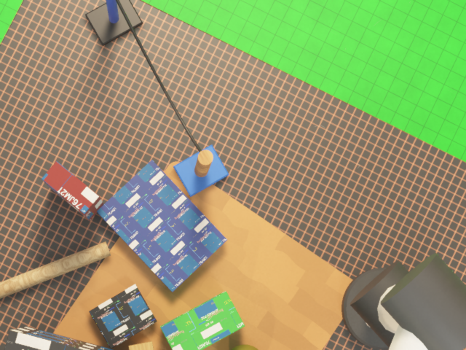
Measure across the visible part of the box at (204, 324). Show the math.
Physical size ≈ 11.9 cm
Endpoints: (169, 344), (235, 308)
Apparent size = √((235 - 169)² + (344 - 308)²) = 75 px
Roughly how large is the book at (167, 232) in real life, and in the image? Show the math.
Physical size ≈ 18.0 cm
Endpoints: (124, 186), (199, 265)
Apparent size = √((199 - 124)² + (265 - 186)²) = 109 px
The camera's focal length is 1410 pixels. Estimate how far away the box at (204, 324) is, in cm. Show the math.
Distance from the camera = focal length × physical size / apparent size = 1410 × 11.9 / 75 = 223.7 cm
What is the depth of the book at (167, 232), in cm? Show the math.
Distance from the camera = focal length × physical size / apparent size = 1410 × 18.0 / 109 = 232.8 cm
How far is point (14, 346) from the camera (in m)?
2.04
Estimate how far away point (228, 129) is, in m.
2.39
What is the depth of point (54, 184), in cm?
218.2
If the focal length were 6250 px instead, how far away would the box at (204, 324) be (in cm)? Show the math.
Distance from the camera = focal length × physical size / apparent size = 6250 × 11.9 / 75 = 991.7 cm
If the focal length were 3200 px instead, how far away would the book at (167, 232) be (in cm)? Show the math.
Distance from the camera = focal length × physical size / apparent size = 3200 × 18.0 / 109 = 528.4 cm
